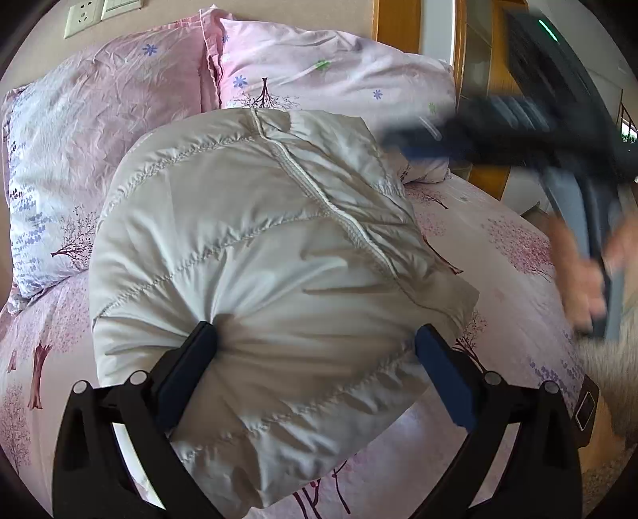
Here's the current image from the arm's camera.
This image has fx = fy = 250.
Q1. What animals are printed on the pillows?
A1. No animals; trees and flowers.

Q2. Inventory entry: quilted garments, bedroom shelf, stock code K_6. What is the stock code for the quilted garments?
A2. K_6

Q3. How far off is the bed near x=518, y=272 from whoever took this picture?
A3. ~11.6 inches.

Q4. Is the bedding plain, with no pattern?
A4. No, it's patterned.

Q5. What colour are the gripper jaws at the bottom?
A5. The gripper jaws are black.

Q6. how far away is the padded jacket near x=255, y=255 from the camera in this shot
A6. ~4.6 inches.

